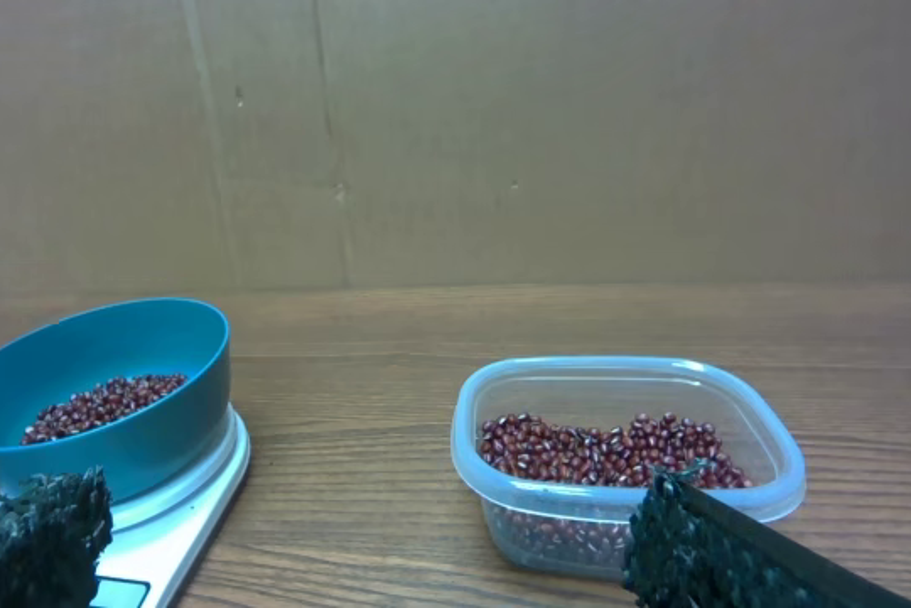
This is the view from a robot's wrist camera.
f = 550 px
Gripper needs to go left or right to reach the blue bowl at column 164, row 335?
Left
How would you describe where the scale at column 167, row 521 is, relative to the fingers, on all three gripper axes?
Left: 4.8 inches, down: 6.9 inches, forward: 6.3 inches
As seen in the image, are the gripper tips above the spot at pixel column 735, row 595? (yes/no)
Yes
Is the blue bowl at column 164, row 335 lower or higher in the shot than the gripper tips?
Higher
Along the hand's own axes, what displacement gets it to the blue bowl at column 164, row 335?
Left: 6.4 inches, down: 4.8 inches, forward: 11.4 inches
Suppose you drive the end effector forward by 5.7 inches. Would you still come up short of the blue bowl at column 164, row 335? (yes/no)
Yes
